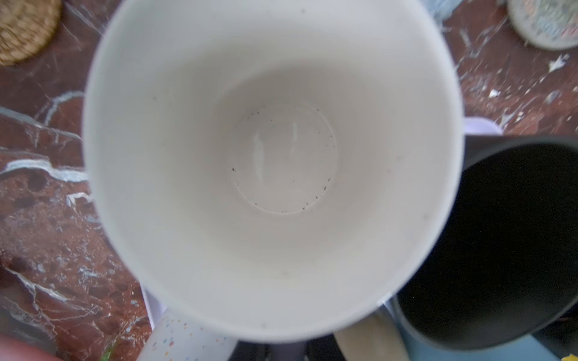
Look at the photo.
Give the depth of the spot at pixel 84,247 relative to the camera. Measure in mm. roughly 181 millimeters
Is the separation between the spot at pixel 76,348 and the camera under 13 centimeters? no
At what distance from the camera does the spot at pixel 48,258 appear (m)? roughly 0.182 meters
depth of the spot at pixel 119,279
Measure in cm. roughly 19.3 centimeters
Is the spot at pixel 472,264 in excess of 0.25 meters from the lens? no
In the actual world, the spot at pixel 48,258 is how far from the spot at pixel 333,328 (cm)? roughly 26.5 centimeters
